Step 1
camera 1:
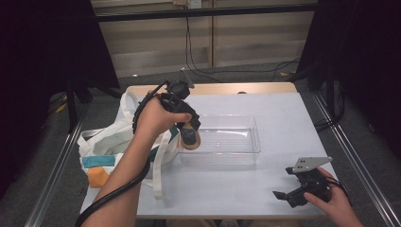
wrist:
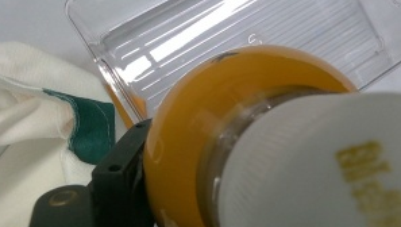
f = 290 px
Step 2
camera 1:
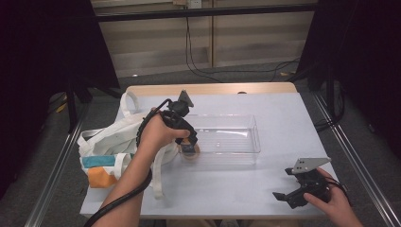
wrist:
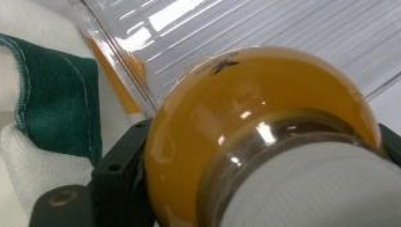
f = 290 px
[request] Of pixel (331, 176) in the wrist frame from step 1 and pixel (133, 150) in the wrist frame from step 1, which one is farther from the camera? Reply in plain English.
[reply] Given pixel (133, 150) in the wrist frame from step 1 and pixel (331, 176) in the wrist frame from step 1, the farther one from the lens is pixel (133, 150) in the wrist frame from step 1.
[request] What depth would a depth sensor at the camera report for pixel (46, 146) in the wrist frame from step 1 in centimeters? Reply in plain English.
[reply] The distance from the camera to pixel (46, 146) in the wrist frame from step 1 comes out to 25.9 centimeters.
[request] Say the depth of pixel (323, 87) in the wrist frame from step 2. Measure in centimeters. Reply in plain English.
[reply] The distance from the camera to pixel (323, 87) in the wrist frame from step 2 is 8.2 centimeters.
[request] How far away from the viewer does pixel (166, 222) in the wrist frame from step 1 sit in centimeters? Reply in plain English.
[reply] Relative to the camera, pixel (166, 222) in the wrist frame from step 1 sits at a depth of 8.5 centimeters.
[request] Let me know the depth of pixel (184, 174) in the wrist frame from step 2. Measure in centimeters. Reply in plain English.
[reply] The camera depth at pixel (184, 174) in the wrist frame from step 2 is 8.1 centimeters.
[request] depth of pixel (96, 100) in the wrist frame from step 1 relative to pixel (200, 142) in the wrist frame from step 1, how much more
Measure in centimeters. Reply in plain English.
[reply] Relative to pixel (200, 142) in the wrist frame from step 1, pixel (96, 100) in the wrist frame from step 1 is further back by 10.8 centimeters.
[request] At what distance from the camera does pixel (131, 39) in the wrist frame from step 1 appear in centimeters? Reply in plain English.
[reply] The distance from the camera to pixel (131, 39) in the wrist frame from step 1 comes out to 26.9 centimeters.
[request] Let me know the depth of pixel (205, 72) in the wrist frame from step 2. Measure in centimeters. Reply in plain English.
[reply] Looking through the camera, pixel (205, 72) in the wrist frame from step 2 is about 8.6 centimeters away.
